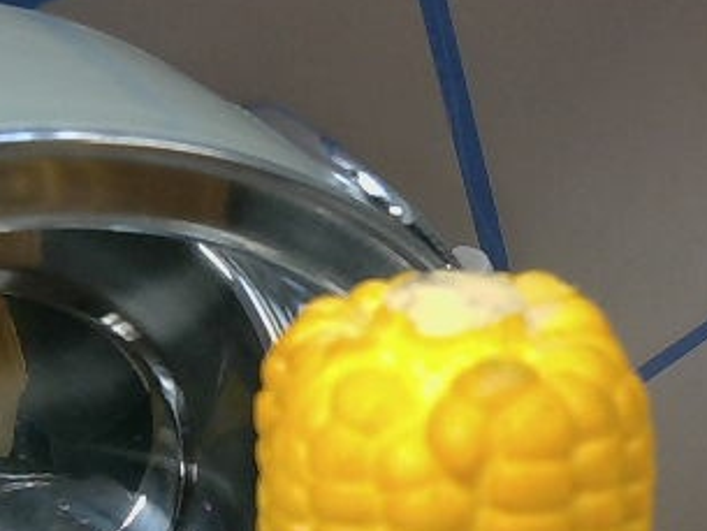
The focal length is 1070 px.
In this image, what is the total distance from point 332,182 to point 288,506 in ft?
0.259

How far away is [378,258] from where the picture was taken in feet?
0.646

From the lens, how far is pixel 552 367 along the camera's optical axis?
0.109 meters

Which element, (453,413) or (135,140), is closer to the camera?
(453,413)

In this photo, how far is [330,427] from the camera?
4.35 inches

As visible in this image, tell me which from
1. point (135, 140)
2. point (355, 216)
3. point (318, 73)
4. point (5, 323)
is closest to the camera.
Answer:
point (135, 140)

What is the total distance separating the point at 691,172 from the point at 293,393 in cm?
34.9

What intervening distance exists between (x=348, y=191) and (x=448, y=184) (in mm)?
187

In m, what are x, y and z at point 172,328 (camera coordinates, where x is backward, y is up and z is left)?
(-0.277, -0.016, 0.047)

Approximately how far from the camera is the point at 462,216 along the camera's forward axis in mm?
376

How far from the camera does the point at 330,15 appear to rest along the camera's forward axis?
325mm

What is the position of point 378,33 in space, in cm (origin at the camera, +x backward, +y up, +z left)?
(-33.6, 7.1, -0.8)

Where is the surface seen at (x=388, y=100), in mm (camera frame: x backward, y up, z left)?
(-345, 52, -11)

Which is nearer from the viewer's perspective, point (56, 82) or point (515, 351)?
point (515, 351)

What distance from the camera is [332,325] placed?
0.381 ft

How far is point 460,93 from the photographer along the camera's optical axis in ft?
1.179

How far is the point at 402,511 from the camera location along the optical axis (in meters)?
0.107

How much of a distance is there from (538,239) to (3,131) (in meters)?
0.272

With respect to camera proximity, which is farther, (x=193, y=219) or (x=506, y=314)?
(x=193, y=219)

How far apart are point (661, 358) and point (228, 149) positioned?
331 millimetres

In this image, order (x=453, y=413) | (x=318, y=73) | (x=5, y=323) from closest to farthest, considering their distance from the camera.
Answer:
1. (x=453, y=413)
2. (x=5, y=323)
3. (x=318, y=73)

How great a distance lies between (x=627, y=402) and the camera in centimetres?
11.2

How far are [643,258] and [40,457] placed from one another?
25.5 centimetres
